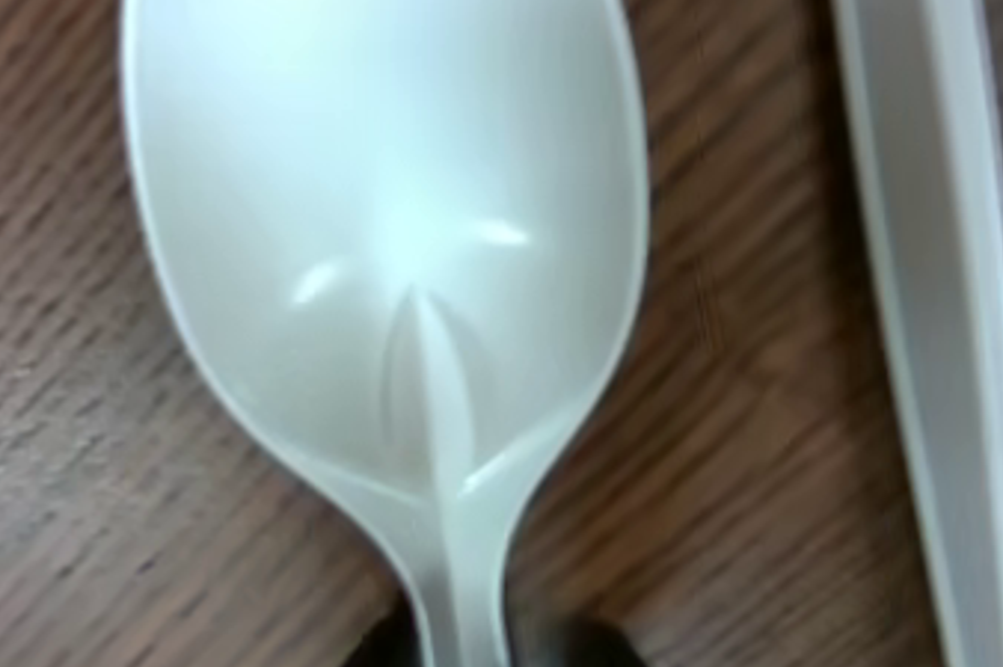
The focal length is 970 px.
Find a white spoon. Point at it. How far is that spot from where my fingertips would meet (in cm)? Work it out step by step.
Where the fingertips would meet: pixel (493, 663), depth ≈ 9.5 cm
White spoon: pixel (381, 102), depth ≈ 8.1 cm
Forward = object depth - fingertip depth = 8.1 - 9.5 = -1.4 cm
Right of the fingertips ≈ -0.9 cm
Down from the fingertips ≈ -5.2 cm
Total distance = sqrt(forward^2 + right^2 + down^2) = sqrt((-1.4)^2 + (-0.9)^2 + (-5.2)^2) = 5.5 cm
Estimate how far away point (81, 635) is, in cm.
9.8
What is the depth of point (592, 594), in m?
0.096
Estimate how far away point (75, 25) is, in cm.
8.1
